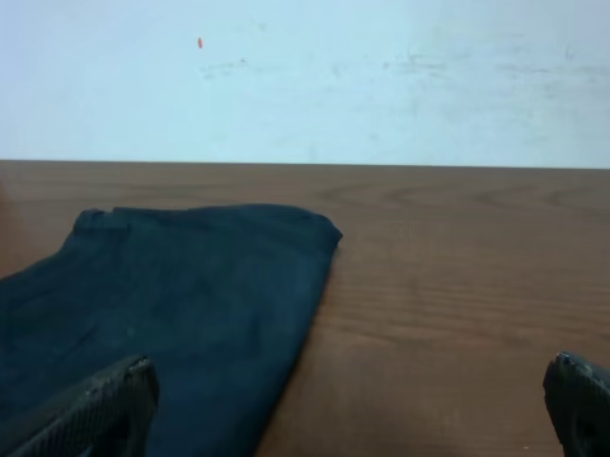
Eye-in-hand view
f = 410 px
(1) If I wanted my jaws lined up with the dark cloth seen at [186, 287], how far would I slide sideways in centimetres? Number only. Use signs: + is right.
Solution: -12.9
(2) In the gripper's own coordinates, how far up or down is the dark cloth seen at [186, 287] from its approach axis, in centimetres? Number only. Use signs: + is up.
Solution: -10.8
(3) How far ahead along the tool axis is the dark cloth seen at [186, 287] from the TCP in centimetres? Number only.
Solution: 19.4
